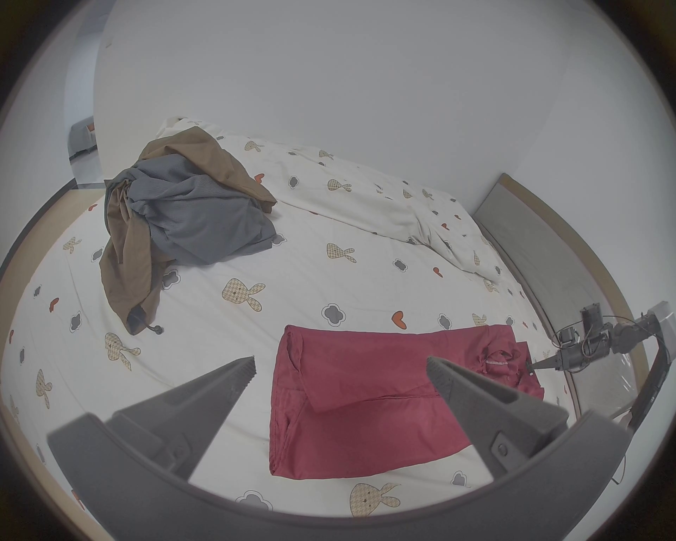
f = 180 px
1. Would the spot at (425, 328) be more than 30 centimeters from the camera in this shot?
yep
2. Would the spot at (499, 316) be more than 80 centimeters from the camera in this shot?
nope
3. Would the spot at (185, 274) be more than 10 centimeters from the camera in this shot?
yep
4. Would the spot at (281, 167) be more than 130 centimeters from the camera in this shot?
nope
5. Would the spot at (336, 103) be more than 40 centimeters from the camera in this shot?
yep
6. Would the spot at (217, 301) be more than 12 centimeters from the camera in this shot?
yep
